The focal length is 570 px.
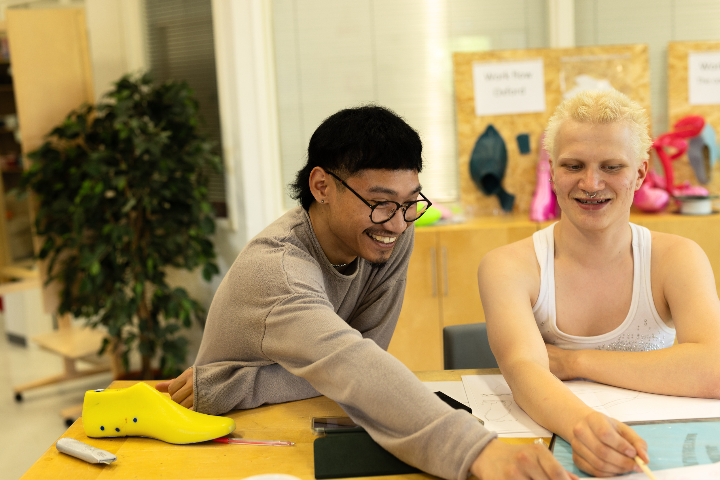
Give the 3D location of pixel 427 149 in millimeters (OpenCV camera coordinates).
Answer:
(391, -522, 3262)

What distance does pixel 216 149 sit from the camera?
3.46 metres

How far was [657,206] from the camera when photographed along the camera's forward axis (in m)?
2.90

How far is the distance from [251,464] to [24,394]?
3.19 m

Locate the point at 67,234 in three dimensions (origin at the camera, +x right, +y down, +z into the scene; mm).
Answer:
(-1507, -27, 2910)

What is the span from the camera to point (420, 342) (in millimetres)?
2943

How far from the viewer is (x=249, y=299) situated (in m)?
1.13

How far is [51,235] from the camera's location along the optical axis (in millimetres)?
3018

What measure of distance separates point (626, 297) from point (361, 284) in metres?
0.65

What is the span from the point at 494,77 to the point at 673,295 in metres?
2.06

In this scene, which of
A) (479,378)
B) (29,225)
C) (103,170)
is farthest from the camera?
(29,225)

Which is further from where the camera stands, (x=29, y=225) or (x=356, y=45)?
(x=29, y=225)

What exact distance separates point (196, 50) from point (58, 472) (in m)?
2.87

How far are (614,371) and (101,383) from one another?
3249 mm

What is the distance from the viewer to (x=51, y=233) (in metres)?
3.02

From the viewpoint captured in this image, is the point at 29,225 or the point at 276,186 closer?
the point at 276,186

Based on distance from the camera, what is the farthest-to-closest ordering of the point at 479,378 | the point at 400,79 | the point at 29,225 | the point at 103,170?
the point at 29,225 > the point at 400,79 > the point at 103,170 > the point at 479,378

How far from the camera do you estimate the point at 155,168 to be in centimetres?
288

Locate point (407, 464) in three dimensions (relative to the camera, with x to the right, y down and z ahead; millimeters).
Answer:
(81, 381, 958)

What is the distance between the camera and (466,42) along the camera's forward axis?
10.5 ft

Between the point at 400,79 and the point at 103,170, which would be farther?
the point at 400,79

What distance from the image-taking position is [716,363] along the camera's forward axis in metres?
1.14

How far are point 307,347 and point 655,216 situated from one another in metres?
2.47
